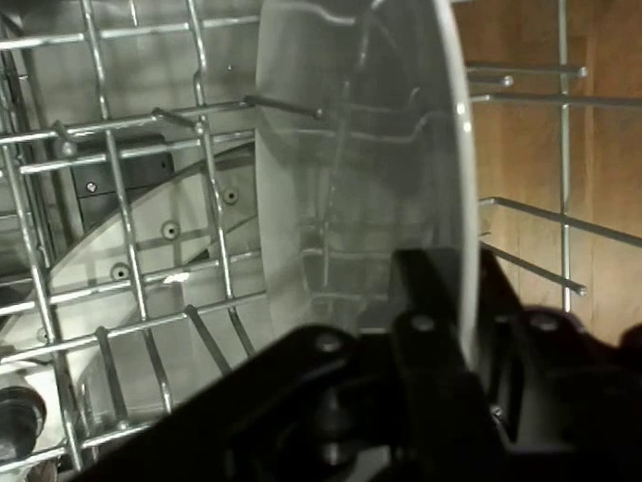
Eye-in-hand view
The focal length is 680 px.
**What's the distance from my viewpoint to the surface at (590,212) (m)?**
around 1.118 m

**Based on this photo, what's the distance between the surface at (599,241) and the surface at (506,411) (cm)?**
around 108.7 cm

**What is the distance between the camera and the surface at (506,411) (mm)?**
around 140 mm

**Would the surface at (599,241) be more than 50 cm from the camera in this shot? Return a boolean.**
true

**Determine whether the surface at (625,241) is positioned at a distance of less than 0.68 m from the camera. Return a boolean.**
true

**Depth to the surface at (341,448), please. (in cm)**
around 12.3 cm

